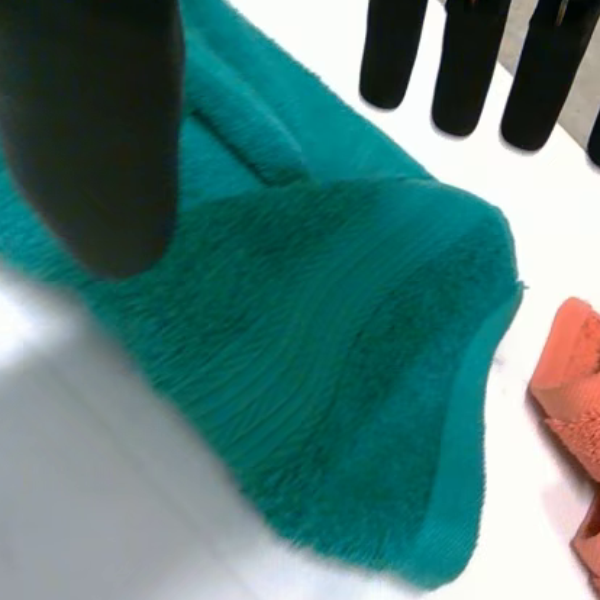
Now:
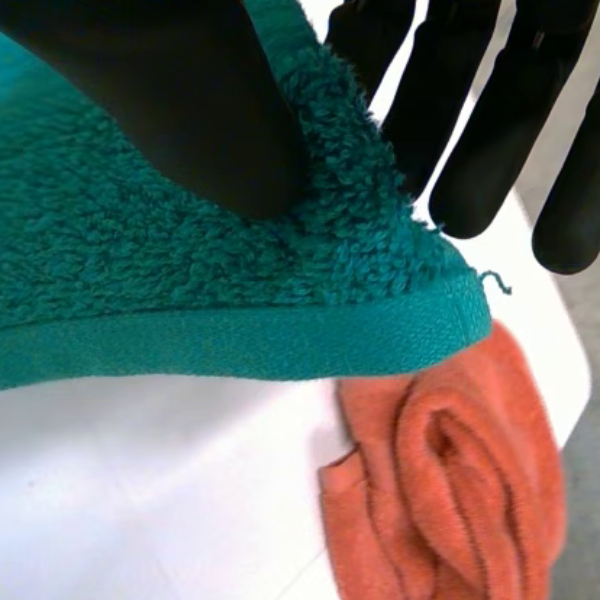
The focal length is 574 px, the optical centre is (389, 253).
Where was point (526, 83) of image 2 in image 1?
moved
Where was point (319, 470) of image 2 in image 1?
[573, 543]
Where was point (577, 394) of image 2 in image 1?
out of view
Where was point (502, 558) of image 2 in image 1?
out of view
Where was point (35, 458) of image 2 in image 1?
out of view
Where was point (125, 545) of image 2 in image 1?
out of view
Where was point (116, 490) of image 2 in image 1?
out of view
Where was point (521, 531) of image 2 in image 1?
out of view
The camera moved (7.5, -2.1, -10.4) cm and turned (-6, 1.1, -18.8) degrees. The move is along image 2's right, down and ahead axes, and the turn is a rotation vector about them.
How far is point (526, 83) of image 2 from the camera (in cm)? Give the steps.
Same point in image 1: it moved, so can't triangulate
Depth ~ 12.9 cm
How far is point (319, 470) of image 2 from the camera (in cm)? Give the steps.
Same point in image 1: (573, 543)
Lens distortion: small
Corrected for the turn = (573, 543) rotated by (6, -1.1, 18.8) degrees = (464, 510)
Parallax in x = 464 - 319 = 145 px
Pixels from centre = 464 - 389 = 75 px
Depth = (focal length * move right - pixels from centre * move ahead) / parallax = (574 * 7.5 - 75 * (-10.4)) / 145 = (4305 - (-780)) / 145 = 5085 / 145 = 35.1 cm
